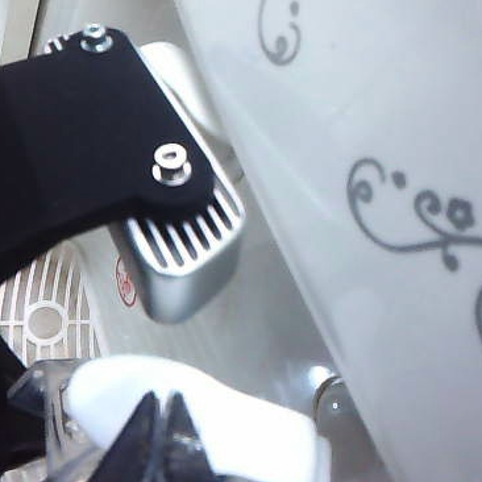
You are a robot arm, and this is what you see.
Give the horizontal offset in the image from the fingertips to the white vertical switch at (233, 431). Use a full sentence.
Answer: Relative to the jaws, the side-to-side position of the white vertical switch at (233, 431) is 1.2 centimeters to the right.
